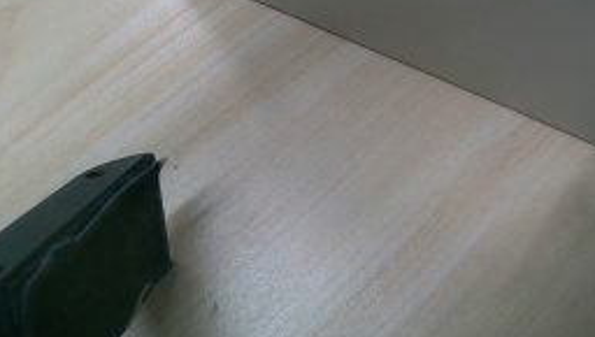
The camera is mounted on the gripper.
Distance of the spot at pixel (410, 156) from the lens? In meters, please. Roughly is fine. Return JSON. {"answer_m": 0.11}
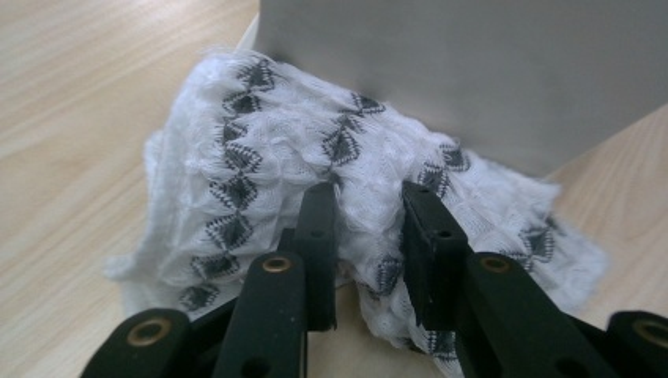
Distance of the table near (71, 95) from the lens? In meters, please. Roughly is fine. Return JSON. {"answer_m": 0.14}
